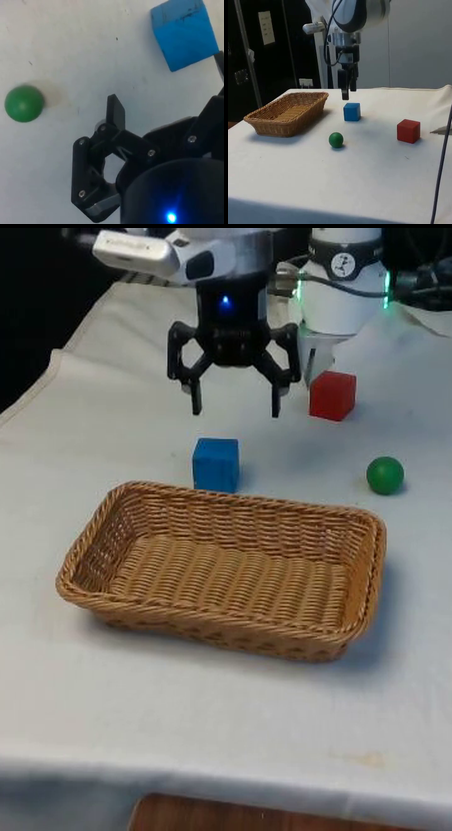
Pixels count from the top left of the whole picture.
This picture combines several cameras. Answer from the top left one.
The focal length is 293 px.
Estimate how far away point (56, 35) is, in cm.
32.1
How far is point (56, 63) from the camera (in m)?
0.342
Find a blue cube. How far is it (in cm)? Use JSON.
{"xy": [184, 34], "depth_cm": 26.6}
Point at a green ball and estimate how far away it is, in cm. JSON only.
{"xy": [24, 103], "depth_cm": 33.5}
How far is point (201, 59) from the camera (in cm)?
28.0
